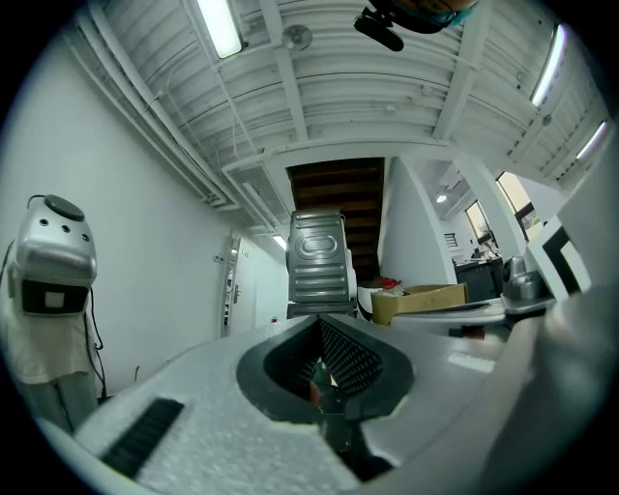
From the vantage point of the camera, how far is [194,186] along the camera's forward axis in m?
1.516

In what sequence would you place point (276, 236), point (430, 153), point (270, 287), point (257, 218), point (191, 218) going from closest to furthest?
point (430, 153) → point (191, 218) → point (257, 218) → point (276, 236) → point (270, 287)

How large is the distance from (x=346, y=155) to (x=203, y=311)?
2703 mm

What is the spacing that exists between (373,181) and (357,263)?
1433 millimetres

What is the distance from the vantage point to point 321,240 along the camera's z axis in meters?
1.232

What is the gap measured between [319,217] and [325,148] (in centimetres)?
78.5

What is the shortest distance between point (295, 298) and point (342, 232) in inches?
26.13

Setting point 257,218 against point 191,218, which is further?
point 257,218

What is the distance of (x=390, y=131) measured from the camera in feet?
4.451

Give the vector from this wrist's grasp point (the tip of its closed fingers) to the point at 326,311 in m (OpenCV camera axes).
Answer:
(0.067, 0.431, 0.910)

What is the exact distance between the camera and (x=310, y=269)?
45.46 inches

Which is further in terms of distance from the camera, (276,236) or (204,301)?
(276,236)

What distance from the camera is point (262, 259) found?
3.335 meters

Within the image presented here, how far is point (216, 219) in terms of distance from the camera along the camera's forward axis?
2.091 m

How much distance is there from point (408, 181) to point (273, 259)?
3.554m

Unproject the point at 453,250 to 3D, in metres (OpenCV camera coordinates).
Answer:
(7.066, 0.260, 5.947)

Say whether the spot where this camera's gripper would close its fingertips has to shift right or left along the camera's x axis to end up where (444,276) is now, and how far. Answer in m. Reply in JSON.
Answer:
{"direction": "right", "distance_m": 1.028}

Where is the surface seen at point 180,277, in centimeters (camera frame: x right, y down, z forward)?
(-163.4, 38.7, 137.5)

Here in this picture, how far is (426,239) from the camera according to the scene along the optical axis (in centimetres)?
120.3

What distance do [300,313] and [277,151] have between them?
5.224 feet

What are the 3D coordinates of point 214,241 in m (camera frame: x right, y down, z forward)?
(-1.594, -0.073, 2.027)

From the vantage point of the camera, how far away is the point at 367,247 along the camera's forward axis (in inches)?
97.47

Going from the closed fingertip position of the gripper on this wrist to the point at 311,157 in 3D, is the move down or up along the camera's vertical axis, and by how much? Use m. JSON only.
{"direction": "up", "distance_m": 1.048}

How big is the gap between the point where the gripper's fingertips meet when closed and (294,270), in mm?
1085

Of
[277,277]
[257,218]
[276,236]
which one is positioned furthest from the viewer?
[277,277]

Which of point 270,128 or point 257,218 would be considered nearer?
point 270,128

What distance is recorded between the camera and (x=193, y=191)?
1.634 metres
